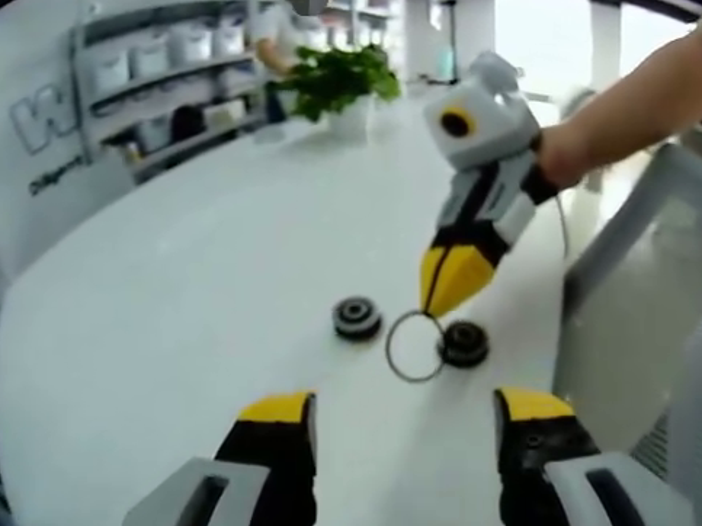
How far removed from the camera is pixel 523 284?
0.285 m

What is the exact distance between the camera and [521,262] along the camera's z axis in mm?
312

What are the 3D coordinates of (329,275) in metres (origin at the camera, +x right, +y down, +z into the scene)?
(-0.025, 0.014, 0.346)

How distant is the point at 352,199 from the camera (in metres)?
0.501

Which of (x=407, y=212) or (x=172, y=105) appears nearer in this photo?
(x=407, y=212)

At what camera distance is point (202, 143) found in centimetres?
221.0

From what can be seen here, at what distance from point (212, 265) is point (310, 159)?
0.439m

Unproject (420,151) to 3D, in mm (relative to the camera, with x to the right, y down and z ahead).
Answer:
(160, -264, 683)

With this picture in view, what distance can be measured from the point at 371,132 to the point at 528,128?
30.79 inches

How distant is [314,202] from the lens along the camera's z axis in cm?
51.1

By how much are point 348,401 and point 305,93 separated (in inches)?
32.18

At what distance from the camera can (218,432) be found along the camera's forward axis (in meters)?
0.203

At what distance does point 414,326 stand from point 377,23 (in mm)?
4422

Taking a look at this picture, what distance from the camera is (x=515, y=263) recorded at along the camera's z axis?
12.26 inches

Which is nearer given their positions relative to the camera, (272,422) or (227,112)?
(272,422)

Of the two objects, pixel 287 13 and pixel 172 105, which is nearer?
pixel 287 13

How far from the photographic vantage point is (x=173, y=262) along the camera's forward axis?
423 mm

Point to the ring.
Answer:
[417,348]
